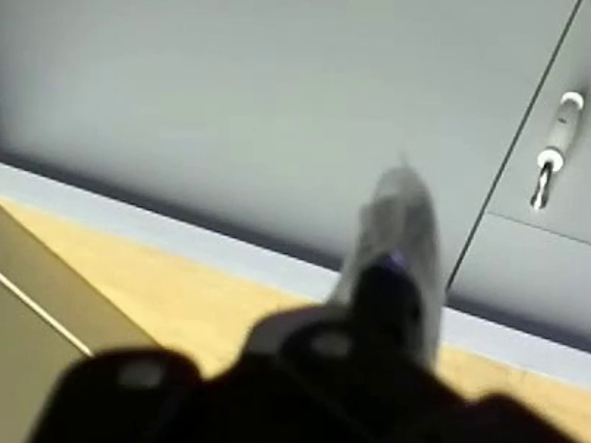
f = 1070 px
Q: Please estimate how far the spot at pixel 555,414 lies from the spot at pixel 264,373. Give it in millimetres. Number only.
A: 496
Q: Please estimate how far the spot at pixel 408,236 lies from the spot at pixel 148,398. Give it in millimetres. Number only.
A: 49
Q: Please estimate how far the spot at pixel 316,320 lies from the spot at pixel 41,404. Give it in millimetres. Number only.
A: 539
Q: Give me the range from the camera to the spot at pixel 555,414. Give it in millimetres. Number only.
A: 584
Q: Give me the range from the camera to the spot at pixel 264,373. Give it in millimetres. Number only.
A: 119
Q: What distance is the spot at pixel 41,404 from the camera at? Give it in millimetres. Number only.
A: 634
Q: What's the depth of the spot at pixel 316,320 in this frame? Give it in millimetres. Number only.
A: 121
